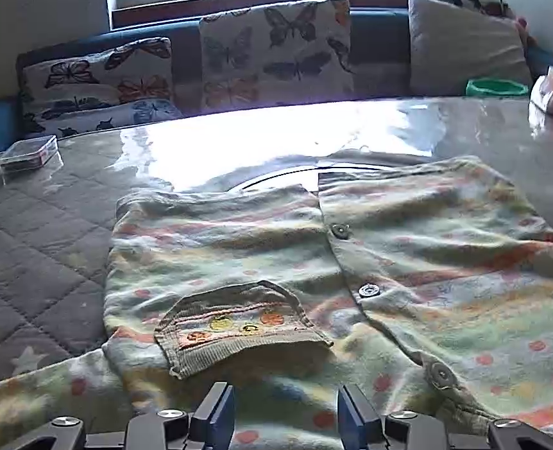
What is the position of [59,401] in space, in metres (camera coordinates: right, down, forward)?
(-0.105, 0.082, 0.200)

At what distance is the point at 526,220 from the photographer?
339 millimetres

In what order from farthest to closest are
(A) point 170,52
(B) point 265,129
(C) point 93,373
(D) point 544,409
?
(A) point 170,52, (B) point 265,129, (C) point 93,373, (D) point 544,409

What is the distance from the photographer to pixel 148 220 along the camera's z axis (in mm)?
372

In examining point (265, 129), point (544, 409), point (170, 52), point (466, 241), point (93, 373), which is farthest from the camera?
point (170, 52)

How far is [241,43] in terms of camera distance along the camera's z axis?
1783mm

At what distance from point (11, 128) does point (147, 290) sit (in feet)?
5.154

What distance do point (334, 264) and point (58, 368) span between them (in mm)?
182

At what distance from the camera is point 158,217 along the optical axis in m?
0.380

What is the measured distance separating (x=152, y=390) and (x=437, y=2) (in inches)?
83.90

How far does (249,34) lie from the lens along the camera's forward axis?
1.777 metres

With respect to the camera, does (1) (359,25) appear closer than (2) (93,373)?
No

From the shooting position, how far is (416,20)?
189.5 centimetres

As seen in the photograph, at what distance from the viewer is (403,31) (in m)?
1.952

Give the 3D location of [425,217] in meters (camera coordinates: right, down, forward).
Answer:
(0.117, -0.007, 0.363)

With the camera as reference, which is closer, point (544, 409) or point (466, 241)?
point (544, 409)

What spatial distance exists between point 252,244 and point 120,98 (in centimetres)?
157.1

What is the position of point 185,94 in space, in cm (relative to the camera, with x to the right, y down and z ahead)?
(-36.1, -52.7, 184.0)

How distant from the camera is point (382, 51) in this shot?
1.955m

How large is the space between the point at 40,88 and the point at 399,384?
72.60 inches

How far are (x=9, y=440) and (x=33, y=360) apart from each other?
0.065 m

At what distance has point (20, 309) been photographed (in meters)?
0.286

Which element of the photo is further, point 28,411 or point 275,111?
point 275,111
